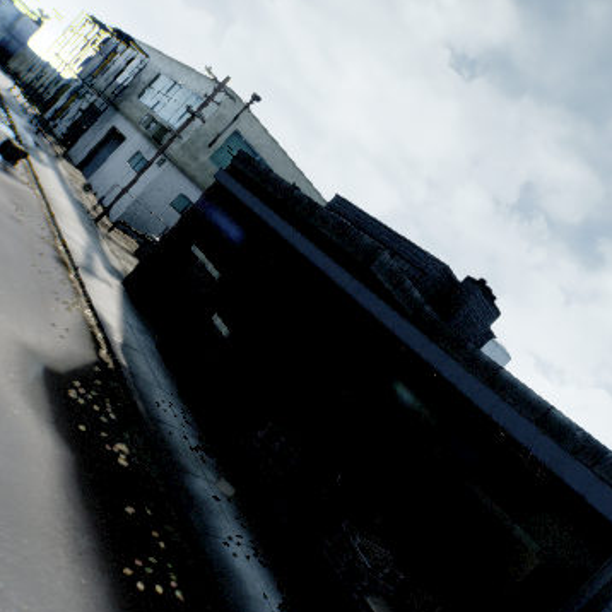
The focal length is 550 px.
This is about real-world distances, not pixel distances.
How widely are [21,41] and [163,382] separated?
51.9 m

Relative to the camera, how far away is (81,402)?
12.0 meters

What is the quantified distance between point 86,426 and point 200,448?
12.0 ft

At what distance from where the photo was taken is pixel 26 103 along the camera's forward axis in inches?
1868

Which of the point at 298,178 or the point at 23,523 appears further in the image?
the point at 298,178

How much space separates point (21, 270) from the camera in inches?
623

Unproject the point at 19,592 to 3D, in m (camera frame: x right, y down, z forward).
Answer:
(-3.54, 3.57, 6.86)

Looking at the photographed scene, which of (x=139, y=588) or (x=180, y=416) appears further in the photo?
(x=180, y=416)

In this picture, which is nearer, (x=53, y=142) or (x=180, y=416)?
(x=180, y=416)

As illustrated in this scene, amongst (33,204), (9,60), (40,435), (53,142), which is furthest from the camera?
(9,60)

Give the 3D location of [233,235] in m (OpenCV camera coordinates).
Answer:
(-2.50, -2.46, 19.46)

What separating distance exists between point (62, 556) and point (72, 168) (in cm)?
3423

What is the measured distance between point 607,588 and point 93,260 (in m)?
19.7

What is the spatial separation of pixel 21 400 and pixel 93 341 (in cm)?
522

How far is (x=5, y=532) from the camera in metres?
7.50

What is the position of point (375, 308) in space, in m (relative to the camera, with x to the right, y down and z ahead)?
(1.59, 0.08, 12.23)

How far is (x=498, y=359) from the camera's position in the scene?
4559cm

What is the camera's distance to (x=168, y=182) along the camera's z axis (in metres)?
31.4

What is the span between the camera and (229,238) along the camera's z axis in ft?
63.9

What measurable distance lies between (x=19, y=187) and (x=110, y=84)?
68.5ft

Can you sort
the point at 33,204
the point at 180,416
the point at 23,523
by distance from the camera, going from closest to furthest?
the point at 23,523 → the point at 180,416 → the point at 33,204

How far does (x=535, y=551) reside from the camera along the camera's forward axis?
1266 centimetres

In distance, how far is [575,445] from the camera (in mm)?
13339
